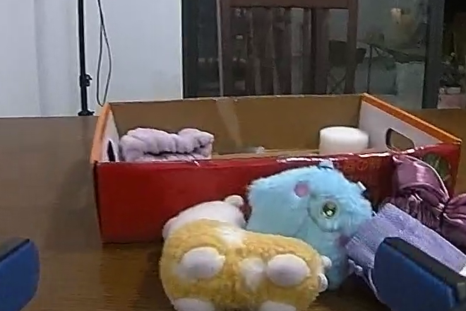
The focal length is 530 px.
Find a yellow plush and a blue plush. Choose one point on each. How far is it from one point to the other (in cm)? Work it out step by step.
Yellow plush: at (239, 271), depth ≈ 30.6 cm
Blue plush: at (306, 207), depth ≈ 35.2 cm
Difference in the image plane ≈ 5.7 cm
Depth difference = 35.2 - 30.6 = 4.6 cm
Straight-line distance = √(difference in the image plane² + depth difference²) = √(5.7² + 4.6²) = 7.3 cm
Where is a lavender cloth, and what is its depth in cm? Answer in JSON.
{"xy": [165, 145], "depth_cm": 56.7}
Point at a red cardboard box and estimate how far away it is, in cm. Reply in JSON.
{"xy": [154, 192], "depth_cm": 40.6}
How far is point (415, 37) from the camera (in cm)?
232.0
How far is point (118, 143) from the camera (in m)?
0.583
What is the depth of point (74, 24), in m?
2.050
